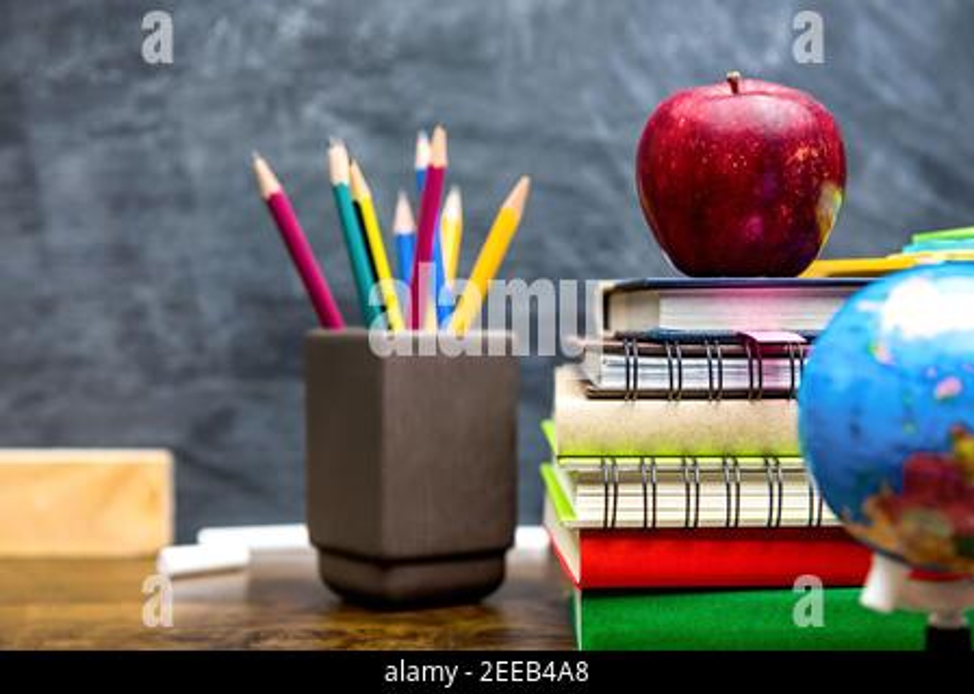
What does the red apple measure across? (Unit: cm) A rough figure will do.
8
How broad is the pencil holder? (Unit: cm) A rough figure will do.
8
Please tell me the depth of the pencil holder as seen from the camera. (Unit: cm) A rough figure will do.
72
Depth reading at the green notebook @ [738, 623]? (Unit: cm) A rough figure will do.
64
